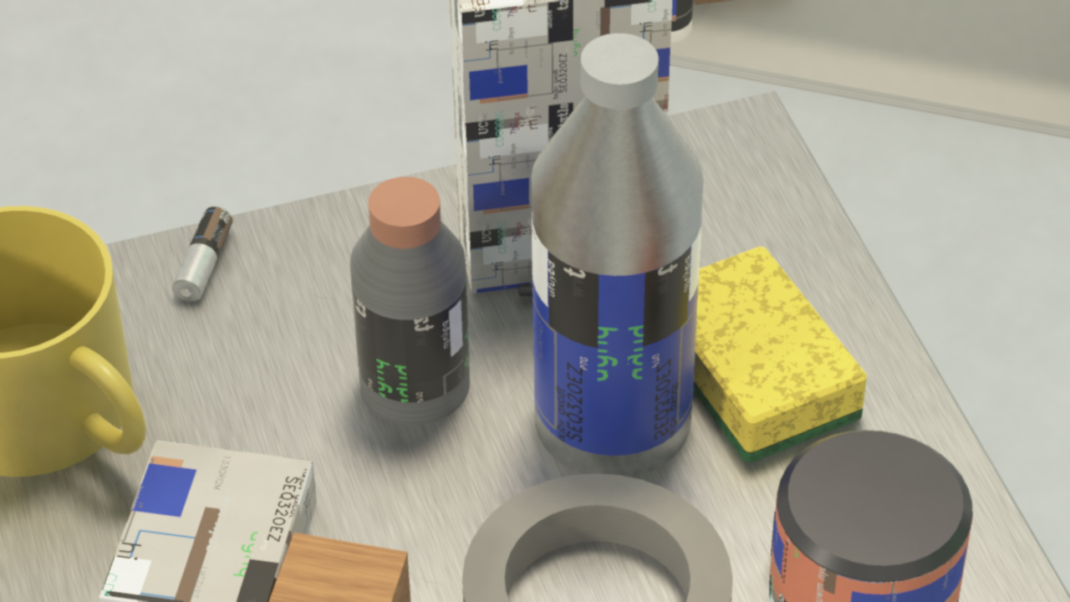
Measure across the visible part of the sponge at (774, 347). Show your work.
True size ≈ 6.5 cm
Opposite edges: (701, 401), (819, 315)
Size in pixels = √((819 - 701)² + (401 - 315)²) = 146 px
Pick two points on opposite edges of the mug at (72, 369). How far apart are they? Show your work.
True size ≈ 10.8 cm
Opposite edges: (72, 216), (72, 464)
Size in pixels = 464 - 216 = 248 px
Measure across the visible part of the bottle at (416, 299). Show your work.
True size ≈ 4.9 cm
Opposite edges: (353, 303), (466, 297)
Size in pixels = √((466 - 353)² + (303 - 297)²) = 113 px
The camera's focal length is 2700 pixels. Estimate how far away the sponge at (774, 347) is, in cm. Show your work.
Distance = focal length · true size / size in pixels = 2700 · 6.5 / 146 = 120.2 cm
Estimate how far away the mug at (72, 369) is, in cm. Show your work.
Distance = focal length · true size / size in pixels = 2700 · 10.8 / 248 = 117.6 cm
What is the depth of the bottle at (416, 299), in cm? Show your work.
Distance = focal length · true size / size in pixels = 2700 · 4.9 / 113 = 117.1 cm
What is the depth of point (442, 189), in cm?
129.9
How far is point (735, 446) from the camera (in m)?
1.18
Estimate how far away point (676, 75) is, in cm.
278.7
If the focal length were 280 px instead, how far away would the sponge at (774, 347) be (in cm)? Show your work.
Distance = focal length · true size / size in pixels = 280 · 6.5 / 146 = 12.5 cm
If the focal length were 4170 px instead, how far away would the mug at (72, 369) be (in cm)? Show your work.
Distance = focal length · true size / size in pixels = 4170 · 10.8 / 248 = 181.6 cm
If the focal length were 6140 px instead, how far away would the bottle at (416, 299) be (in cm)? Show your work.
Distance = focal length · true size / size in pixels = 6140 · 4.9 / 113 = 266.2 cm
